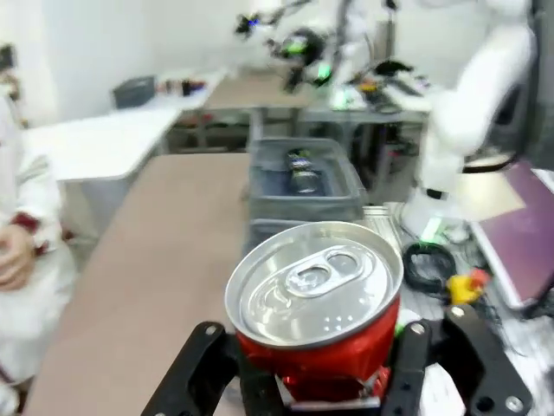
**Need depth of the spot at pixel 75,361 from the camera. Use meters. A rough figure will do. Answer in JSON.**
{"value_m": 0.39}

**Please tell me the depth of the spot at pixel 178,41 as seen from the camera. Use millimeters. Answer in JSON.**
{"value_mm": 2755}

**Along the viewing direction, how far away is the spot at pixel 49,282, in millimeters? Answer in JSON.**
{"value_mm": 499}

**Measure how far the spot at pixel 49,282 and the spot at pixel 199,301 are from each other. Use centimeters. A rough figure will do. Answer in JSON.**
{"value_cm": 32}

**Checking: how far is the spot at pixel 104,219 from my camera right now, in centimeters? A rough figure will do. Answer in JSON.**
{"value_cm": 198}

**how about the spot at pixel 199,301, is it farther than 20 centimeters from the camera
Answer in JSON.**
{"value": true}

